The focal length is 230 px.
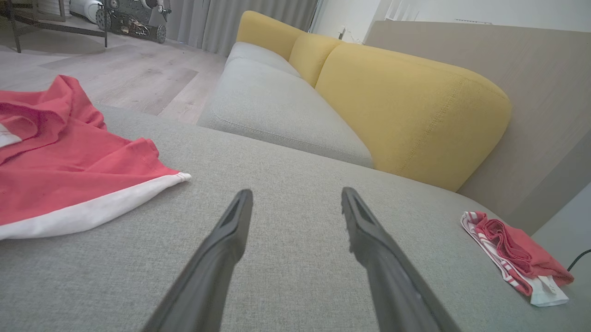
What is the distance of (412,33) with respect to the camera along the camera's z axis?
1.225 m

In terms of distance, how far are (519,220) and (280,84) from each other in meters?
1.038

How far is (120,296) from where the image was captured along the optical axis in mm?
159

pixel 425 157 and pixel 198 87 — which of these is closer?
pixel 425 157

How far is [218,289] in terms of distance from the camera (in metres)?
0.065

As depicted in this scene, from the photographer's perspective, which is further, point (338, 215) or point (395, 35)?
point (395, 35)

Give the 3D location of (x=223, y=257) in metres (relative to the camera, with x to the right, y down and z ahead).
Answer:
(-0.023, 0.026, 0.072)

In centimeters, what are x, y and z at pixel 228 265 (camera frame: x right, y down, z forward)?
(-2.2, 3.0, 7.4)

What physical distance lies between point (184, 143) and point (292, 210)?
0.202 meters

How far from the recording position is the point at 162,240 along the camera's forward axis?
203mm

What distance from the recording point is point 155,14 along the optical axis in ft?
8.321

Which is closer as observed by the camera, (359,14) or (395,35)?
(395,35)

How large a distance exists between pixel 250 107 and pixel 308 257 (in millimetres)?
527

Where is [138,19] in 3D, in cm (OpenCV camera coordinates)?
(-177.2, -178.2, 245.4)

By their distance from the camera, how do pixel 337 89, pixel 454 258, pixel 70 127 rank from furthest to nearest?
pixel 337 89
pixel 454 258
pixel 70 127

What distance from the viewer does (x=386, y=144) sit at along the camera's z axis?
2.553ft

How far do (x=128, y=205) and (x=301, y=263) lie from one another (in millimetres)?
177

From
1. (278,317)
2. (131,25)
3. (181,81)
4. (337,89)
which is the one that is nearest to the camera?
(278,317)

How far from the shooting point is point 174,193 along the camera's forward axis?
251mm

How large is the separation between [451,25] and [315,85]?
34.21 inches

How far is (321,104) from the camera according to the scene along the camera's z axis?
1.006m

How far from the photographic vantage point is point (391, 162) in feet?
2.474

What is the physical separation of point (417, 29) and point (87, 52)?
7.311 ft
